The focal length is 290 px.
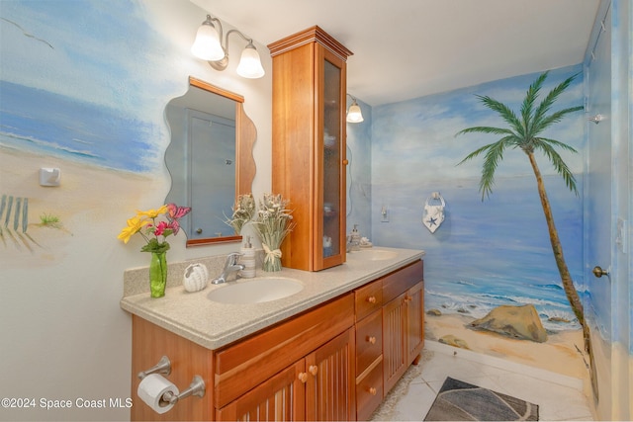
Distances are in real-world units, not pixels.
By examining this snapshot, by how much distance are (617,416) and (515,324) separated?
1.09 m

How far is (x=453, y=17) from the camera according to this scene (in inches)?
62.9

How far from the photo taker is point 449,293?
254 cm

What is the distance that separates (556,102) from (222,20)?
7.77 feet

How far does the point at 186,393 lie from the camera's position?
87 cm

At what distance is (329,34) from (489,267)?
2.12 meters

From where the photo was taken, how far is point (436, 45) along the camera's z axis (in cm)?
189

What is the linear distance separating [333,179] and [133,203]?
111 centimetres

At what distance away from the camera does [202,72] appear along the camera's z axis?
1.49m

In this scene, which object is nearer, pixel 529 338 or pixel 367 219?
pixel 529 338

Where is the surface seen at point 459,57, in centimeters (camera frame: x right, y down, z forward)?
(100, -107, 204)

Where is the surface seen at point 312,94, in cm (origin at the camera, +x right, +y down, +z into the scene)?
(-3, -68, 169)

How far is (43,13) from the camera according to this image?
101 cm

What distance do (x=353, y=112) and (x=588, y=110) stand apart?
1.57 metres

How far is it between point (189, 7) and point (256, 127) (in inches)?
25.9

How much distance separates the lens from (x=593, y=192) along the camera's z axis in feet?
5.70

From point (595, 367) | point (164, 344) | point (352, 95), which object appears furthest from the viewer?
point (352, 95)

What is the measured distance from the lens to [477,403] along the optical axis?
6.23ft

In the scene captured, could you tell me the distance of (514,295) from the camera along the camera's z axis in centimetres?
229

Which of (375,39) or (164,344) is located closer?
(164,344)

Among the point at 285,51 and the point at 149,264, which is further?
the point at 285,51

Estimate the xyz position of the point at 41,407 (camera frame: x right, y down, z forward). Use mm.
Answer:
(-946, 676, 1001)

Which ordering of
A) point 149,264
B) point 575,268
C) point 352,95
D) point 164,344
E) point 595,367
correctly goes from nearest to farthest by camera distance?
point 164,344 → point 149,264 → point 595,367 → point 575,268 → point 352,95
